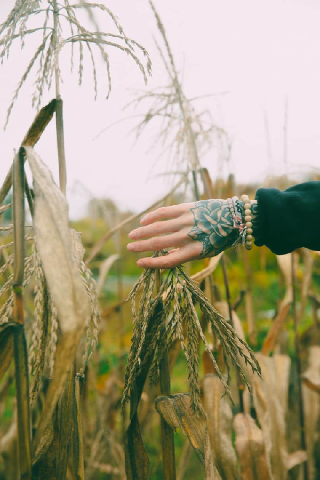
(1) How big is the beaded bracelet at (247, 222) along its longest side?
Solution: around 74 mm
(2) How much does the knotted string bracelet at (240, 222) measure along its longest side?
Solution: I'd put the knotted string bracelet at (240, 222) at 72 mm.
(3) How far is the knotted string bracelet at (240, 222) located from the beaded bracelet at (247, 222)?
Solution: Looks like 14 mm.
